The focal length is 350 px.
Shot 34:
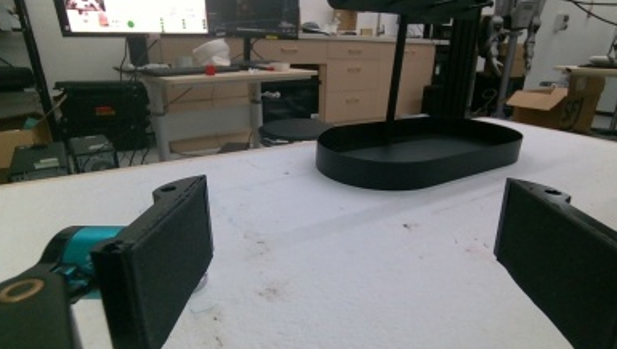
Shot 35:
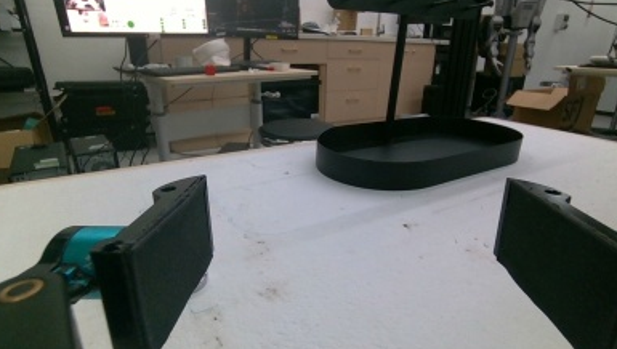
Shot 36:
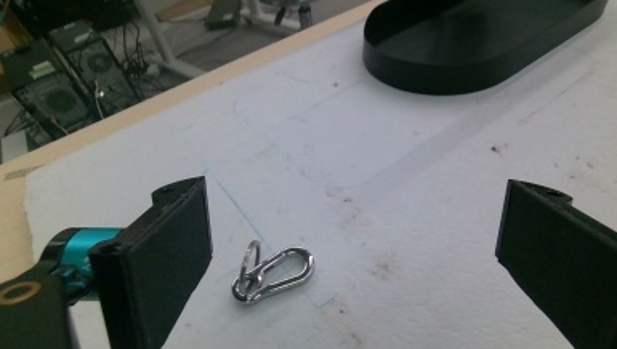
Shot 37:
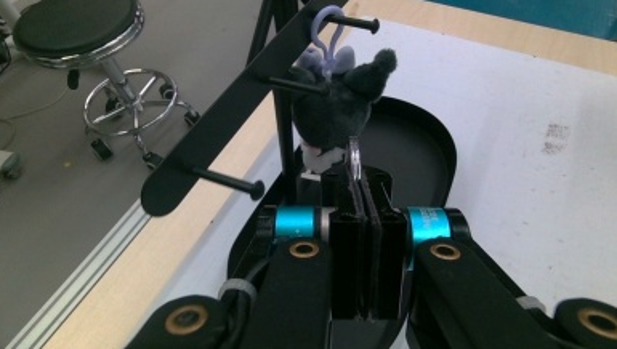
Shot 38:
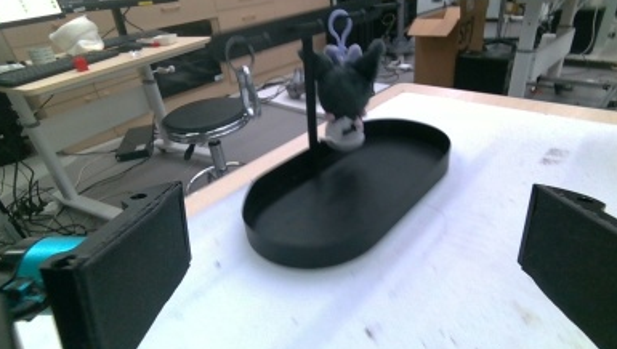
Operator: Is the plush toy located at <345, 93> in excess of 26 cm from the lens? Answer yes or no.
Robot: yes
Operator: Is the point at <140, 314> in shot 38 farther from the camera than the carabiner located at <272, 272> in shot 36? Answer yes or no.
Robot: no
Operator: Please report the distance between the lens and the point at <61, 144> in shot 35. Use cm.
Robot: roughly 140 cm
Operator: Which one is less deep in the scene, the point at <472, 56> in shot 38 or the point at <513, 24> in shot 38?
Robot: the point at <472, 56> in shot 38
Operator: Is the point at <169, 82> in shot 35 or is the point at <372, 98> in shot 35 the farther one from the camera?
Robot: the point at <372, 98> in shot 35
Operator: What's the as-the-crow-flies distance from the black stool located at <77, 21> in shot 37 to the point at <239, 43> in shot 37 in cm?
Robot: roughly 73 cm
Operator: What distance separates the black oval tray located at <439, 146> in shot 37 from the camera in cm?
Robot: roughly 38 cm
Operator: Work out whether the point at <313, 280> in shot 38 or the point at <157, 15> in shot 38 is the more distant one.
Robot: the point at <157, 15> in shot 38
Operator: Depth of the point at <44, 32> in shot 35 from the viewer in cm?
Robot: roughly 240 cm
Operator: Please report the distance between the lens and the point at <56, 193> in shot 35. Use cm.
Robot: roughly 32 cm
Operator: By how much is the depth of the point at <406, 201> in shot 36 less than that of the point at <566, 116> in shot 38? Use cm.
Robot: 34 cm
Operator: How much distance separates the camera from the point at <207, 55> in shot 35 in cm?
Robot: roughly 173 cm
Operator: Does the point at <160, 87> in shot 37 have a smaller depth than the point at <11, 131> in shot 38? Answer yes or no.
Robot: yes
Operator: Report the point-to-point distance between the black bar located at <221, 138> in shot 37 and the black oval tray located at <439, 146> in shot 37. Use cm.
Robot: roughly 28 cm
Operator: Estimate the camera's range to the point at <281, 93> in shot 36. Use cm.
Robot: roughly 34 cm
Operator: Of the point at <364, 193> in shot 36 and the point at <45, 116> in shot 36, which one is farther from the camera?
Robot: the point at <45, 116> in shot 36
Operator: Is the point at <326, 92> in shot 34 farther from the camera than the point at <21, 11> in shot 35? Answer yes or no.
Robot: yes
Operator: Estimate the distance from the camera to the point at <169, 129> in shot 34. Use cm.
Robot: roughly 175 cm
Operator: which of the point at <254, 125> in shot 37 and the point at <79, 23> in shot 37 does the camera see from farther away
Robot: the point at <79, 23> in shot 37
